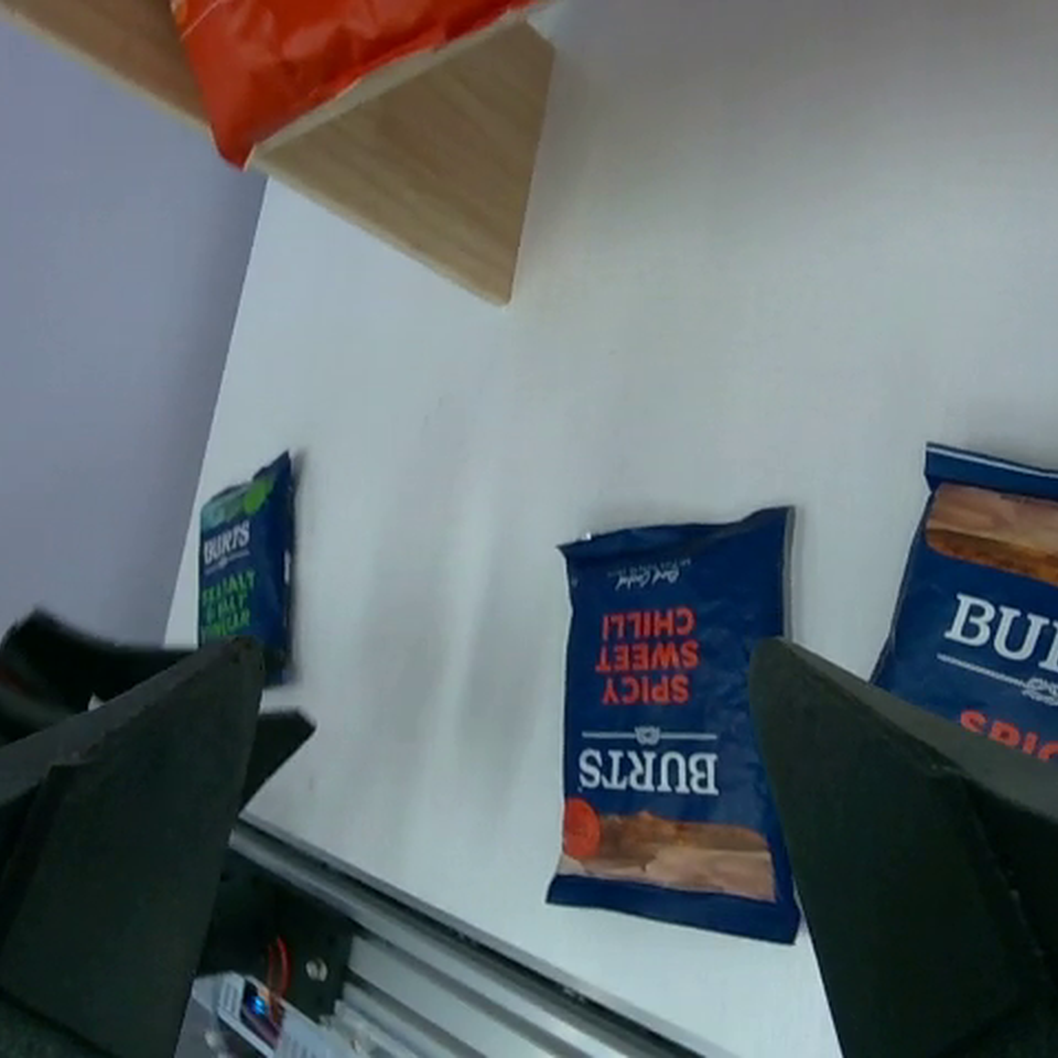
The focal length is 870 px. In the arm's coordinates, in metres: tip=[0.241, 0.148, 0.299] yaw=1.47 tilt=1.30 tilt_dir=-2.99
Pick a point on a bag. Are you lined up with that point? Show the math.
Bag: pixel (671, 836)
Where the gripper would land if lowered straight down: (992, 749)
Gap right in the image ≈ -0.139 m
Gap up in the image ≈ -0.031 m
Image right, in the arm's axes = (cos(yaw), sin(yaw)) = (cos(1.47), sin(1.47)) = (0.101, 0.995)
Image up, in the arm's axes = (-sin(yaw), cos(yaw)) = (-0.995, 0.101)
Move = gap right · image right + gap up · image up = -0.139 · (0.101, 0.995) + (-0.031) · (-0.995, 0.101) = (0.017, -0.141) m
Target = tip + move = (0.241, 0.148) + (0.017, -0.141) = (0.258, 0.007) m
Length of the move = √(0.017² + (-0.141)²) = 0.142 m
Lined up (within 0.02 m)? 0.142 ≥ 0.02, so no
